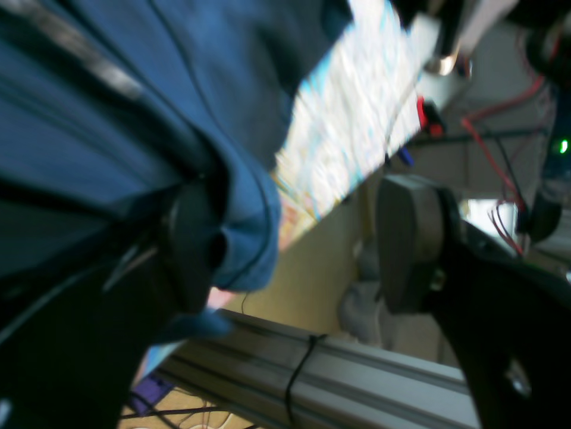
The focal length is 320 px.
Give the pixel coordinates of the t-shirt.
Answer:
[100, 120]

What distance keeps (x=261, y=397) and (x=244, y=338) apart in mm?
52

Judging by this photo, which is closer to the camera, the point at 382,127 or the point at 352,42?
the point at 352,42

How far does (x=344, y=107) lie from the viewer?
0.334 metres

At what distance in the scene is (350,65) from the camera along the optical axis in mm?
341

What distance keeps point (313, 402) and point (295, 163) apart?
17.4cm

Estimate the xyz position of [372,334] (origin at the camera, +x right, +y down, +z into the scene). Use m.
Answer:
(0.498, 0.683, 1.799)

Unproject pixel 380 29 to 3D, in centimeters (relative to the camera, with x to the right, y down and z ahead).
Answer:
(12.6, -24.4, 42.0)

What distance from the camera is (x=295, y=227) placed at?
0.844 ft

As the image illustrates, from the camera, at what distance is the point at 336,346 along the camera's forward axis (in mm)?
249

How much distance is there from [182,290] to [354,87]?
331 millimetres

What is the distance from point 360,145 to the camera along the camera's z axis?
1.202ft

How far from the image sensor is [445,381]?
0.202 metres

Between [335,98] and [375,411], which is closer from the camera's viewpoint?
[375,411]

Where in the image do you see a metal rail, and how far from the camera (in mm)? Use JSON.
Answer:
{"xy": [339, 370], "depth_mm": 230}

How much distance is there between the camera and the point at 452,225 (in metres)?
0.077

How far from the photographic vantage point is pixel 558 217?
25.5 centimetres

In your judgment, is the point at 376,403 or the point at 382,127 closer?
the point at 376,403

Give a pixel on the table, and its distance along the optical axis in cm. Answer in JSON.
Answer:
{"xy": [350, 120], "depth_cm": 34.8}

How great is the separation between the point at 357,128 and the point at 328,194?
0.108 meters
